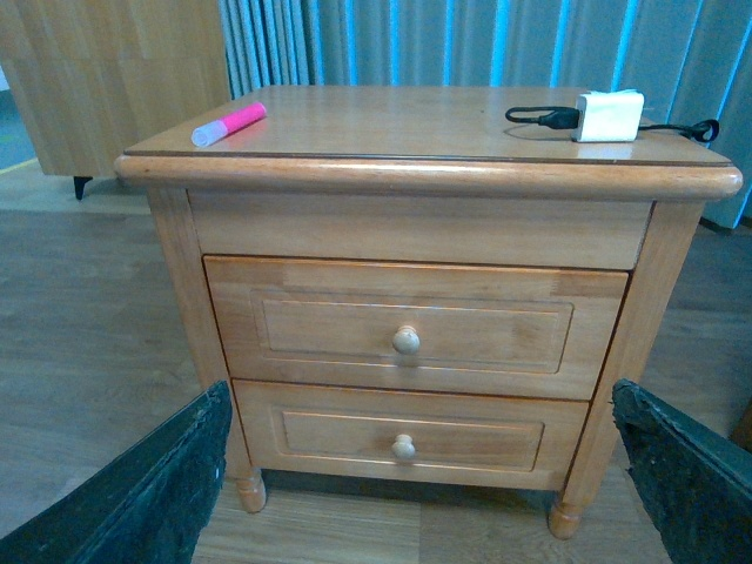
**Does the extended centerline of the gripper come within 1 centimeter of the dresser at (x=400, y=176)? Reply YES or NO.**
NO

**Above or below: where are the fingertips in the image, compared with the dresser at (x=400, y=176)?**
below

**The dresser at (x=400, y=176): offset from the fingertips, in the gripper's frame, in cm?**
0.9 centimeters to the right, 3.3 centimeters down and 26.6 centimeters forward

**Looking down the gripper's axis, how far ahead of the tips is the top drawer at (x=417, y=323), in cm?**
approximately 28.2 centimeters

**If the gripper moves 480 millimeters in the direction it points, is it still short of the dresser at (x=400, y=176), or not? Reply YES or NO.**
NO

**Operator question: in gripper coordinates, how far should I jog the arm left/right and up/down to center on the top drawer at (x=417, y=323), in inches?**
1.1 inches to the right and 6.9 inches down

